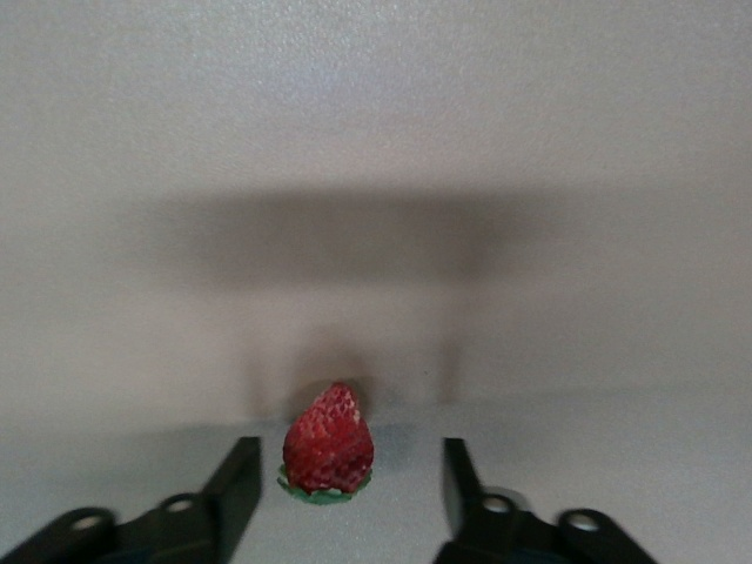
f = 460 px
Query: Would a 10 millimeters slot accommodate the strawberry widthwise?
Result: nope
